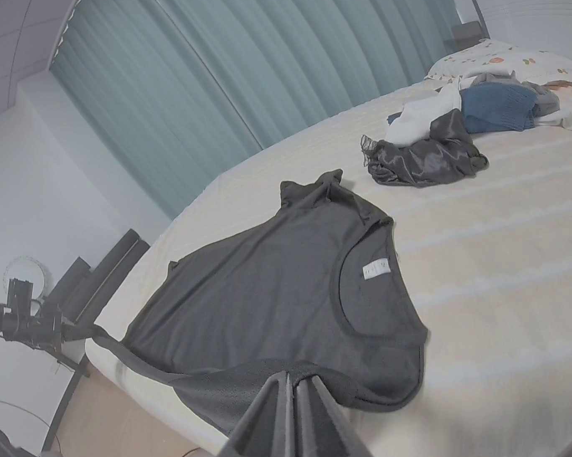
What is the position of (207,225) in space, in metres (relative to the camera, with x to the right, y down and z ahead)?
(-0.282, -0.016, 0.762)

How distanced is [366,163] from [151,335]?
581 millimetres

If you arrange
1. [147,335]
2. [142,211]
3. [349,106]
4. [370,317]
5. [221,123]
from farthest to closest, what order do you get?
[142,211] → [221,123] → [349,106] → [147,335] → [370,317]

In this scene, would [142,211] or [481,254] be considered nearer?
[481,254]

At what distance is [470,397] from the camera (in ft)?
0.320

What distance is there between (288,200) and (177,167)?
6.696 feet

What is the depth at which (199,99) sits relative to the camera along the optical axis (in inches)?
62.64

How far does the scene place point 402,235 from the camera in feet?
0.866

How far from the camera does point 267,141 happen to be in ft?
5.652

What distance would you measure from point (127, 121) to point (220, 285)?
2.420 metres

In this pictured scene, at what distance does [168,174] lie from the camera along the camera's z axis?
218.4 cm

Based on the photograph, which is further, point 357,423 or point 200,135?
point 200,135

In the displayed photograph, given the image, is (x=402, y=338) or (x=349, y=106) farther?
(x=349, y=106)

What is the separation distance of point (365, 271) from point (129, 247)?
8.604 feet

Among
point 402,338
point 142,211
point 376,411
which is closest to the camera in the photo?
point 376,411

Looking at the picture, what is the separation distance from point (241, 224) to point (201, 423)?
0.458 meters

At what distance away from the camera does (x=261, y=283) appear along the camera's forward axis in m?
0.336

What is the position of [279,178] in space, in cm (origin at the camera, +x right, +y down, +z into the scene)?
(-2.0, -16.6, 72.0)

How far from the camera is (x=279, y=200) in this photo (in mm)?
566

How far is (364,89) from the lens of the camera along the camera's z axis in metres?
1.320

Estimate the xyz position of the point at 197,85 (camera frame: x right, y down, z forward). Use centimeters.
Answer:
(-68.3, -115.0, 151.2)

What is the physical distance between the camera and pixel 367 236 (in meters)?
0.294

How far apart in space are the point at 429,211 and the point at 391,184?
0.352ft
